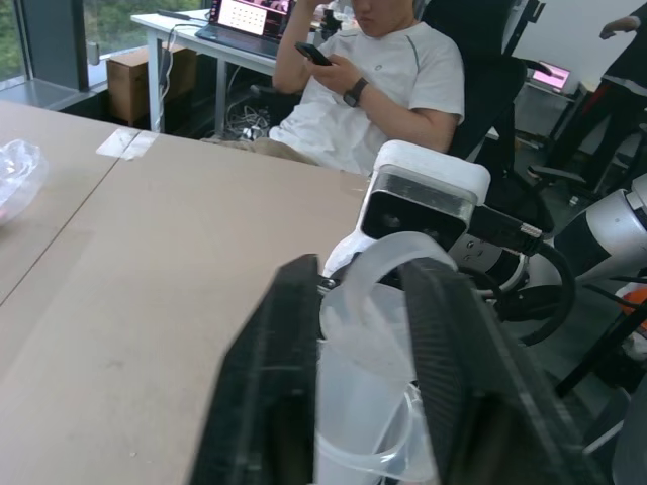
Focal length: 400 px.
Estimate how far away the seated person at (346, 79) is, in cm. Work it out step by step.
Real size ≈ 49.0 cm
Opposite edges: (276, 64), (463, 105)
Size in the image = √((463 - 276)² + (105 - 64)²) = 191 px
Depth = focal length × real size / size in the image = 400 × 49.0 / 191 = 102.6 cm
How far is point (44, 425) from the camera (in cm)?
24.8
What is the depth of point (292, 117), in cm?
101.1
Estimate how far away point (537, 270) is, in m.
0.319
